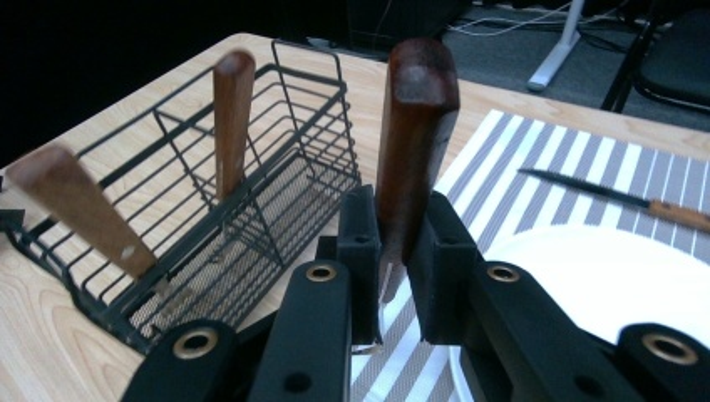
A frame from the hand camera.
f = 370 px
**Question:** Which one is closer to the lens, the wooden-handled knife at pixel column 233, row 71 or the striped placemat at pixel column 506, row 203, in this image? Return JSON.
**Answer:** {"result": "wooden-handled knife"}

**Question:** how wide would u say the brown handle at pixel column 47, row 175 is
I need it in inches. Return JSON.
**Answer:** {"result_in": 0.6}

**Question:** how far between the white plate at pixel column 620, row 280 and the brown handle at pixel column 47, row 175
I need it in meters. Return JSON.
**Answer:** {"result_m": 0.333}

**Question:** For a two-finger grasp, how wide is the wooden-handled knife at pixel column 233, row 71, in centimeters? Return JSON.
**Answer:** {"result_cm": 1.4}

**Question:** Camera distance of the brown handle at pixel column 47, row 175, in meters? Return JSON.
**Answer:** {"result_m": 0.110}

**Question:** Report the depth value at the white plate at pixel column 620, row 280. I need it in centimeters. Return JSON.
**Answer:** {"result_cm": 26.4}

